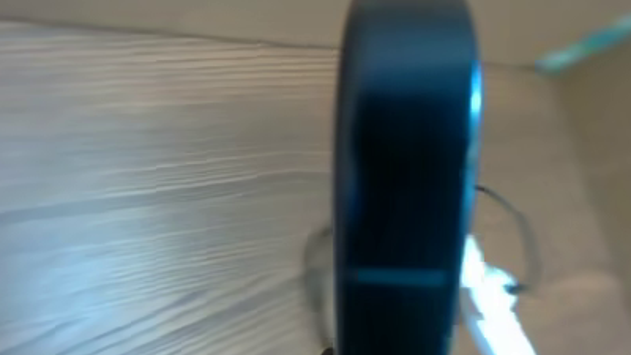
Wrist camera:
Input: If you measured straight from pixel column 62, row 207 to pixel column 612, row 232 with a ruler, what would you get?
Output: around 0.88 meters
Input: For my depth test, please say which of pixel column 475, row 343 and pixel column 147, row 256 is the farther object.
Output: pixel column 475, row 343
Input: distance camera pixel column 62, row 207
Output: around 0.43 meters
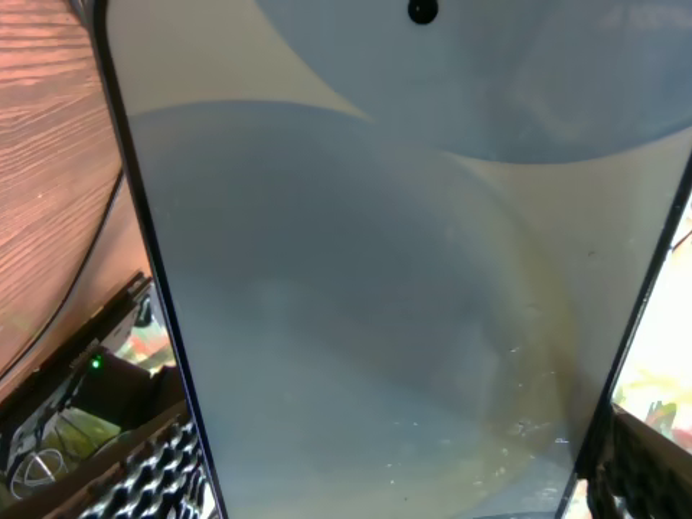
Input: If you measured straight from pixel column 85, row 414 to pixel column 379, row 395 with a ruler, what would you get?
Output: around 0.52 meters
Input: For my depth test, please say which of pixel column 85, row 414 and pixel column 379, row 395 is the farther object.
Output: pixel column 85, row 414
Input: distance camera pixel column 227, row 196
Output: around 0.07 meters
